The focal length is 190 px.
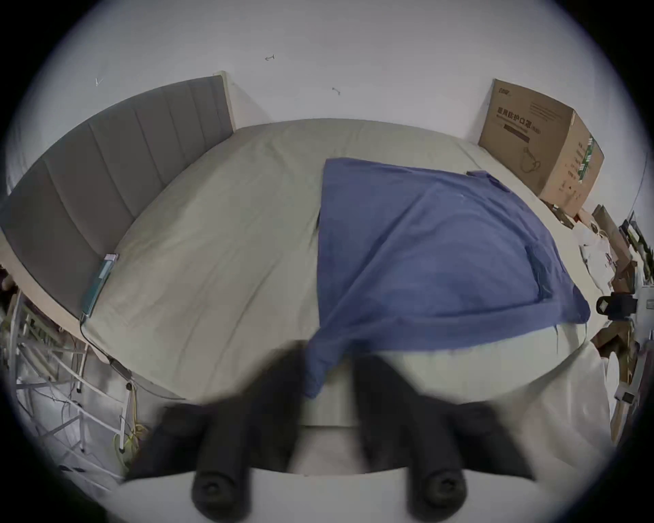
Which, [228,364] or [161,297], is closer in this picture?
[228,364]

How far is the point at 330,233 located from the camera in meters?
0.290

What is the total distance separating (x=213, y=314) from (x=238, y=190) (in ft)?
0.955

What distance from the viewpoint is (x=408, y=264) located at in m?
0.249

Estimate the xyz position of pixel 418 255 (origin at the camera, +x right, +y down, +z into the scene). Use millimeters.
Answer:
(131, -10, 260)

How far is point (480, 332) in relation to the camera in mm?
184

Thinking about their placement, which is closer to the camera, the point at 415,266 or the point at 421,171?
the point at 415,266

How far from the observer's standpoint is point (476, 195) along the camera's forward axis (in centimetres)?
37.9

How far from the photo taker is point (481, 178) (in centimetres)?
41.0

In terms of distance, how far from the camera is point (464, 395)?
0.145 m

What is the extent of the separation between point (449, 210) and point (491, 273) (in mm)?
158

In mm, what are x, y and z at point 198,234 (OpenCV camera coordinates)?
(-232, -50, 298)

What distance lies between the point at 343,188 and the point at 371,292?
237 mm

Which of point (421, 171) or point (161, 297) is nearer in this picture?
point (161, 297)

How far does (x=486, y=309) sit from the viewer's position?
0.659 feet

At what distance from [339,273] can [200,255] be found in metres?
0.222

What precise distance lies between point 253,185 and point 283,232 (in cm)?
18.4

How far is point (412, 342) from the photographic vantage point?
0.601ft

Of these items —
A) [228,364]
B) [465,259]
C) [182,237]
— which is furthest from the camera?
[182,237]

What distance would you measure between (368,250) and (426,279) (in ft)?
0.292

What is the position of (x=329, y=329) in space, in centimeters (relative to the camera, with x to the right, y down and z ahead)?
(0.2, 6.9, 19.2)

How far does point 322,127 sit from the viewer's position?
28.16 inches

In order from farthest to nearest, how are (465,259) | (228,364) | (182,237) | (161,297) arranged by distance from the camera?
(182,237)
(465,259)
(161,297)
(228,364)
